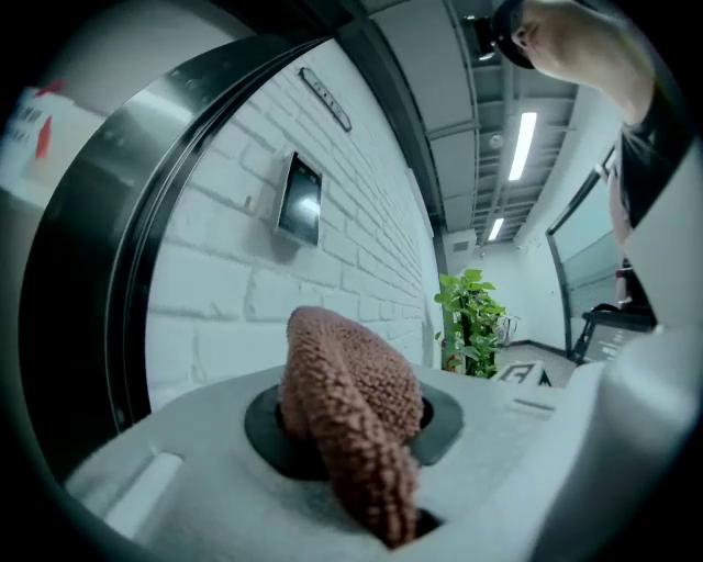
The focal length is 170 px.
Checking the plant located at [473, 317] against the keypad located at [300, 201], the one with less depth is the keypad.
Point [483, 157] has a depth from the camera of 189.4 cm.
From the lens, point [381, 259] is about 55.4 cm away.
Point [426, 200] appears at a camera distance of 292.7 cm.
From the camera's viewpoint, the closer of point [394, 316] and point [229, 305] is point [229, 305].
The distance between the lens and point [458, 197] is 234.5 cm.
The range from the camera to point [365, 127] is 64.9 cm.
